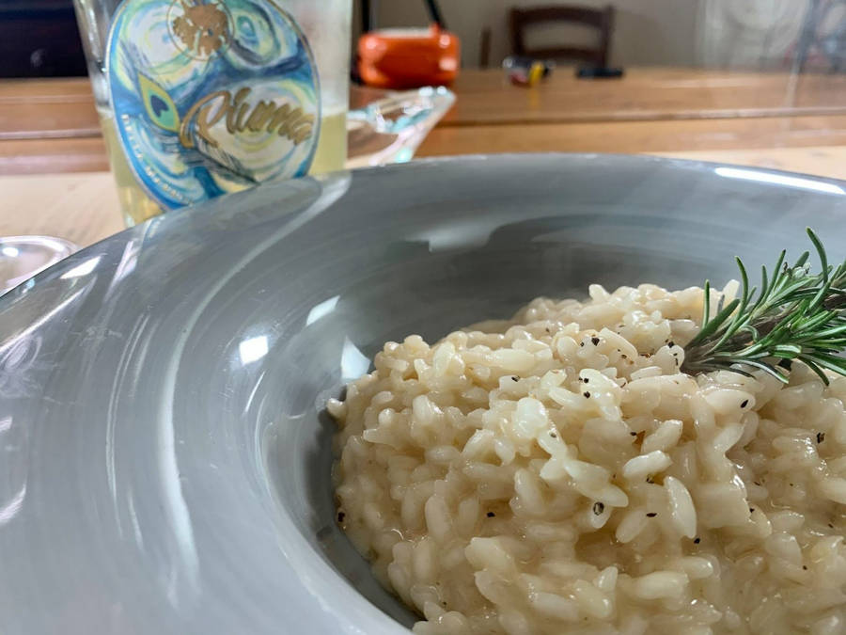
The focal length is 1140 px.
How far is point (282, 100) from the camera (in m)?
1.062
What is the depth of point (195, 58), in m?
1.030
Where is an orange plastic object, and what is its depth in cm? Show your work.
Pixel: (408, 57)
Endpoints: (358, 59), (458, 55)
Span in pixels = sqrt((458 - 358)**2 + (59 - 55)**2) = 100 px
Physical span ~ 18.0 cm
Distance = focal length * physical span / span in pixels = 1140 * 18.0 / 100 = 205.2 cm
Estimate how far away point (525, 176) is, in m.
1.111
